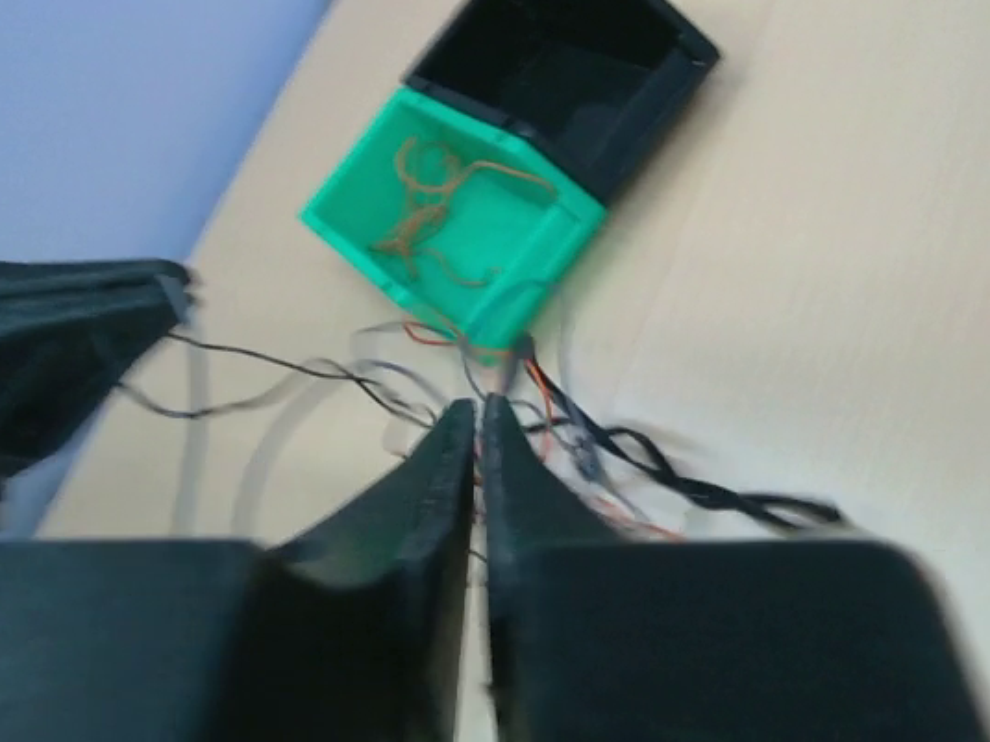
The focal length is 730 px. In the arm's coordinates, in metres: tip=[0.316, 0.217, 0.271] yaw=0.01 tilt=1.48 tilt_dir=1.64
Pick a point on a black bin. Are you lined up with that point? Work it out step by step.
Black bin: pixel (578, 60)
Spot straight below the gripper: (779, 619)
Offset right in the picture ≈ -0.058 m
Offset up in the picture ≈ 0.392 m
Picture right, in the arm's axes = (cos(yaw), sin(yaw)) = (cos(0.01), sin(0.01)) = (1.000, 0.010)
Picture up, in the arm's axes = (-sin(yaw), cos(yaw)) = (-0.010, 1.000)
Move = offset right * picture right + offset up * picture up = -0.058 * (1.000, 0.010) + 0.392 * (-0.010, 1.000) = (-0.062, 0.391) m
New position = tip + move = (0.316, 0.217) + (-0.062, 0.391) = (0.254, 0.608) m
Distance to move = sqrt((-0.062)^2 + 0.391^2) = 0.396 m
Lined up (within 0.02 m)? 0.396 >= 0.02, so no
